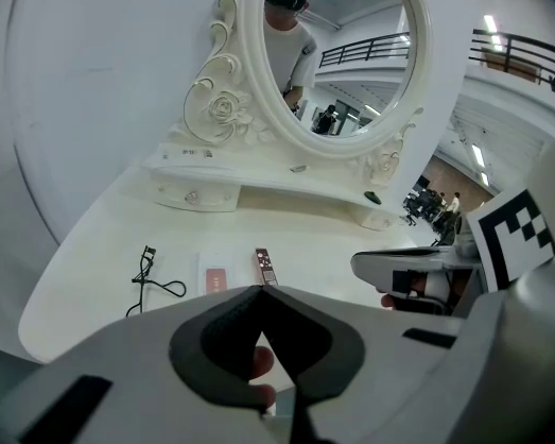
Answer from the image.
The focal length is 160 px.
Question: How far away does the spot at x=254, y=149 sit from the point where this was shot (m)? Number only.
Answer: 0.351

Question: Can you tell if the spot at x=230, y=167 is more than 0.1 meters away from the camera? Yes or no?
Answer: yes

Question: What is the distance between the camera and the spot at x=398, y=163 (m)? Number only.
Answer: 0.480

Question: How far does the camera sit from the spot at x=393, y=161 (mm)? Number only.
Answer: 468

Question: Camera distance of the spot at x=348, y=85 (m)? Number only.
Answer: 3.785

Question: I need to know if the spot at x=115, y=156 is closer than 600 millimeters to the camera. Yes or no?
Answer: yes

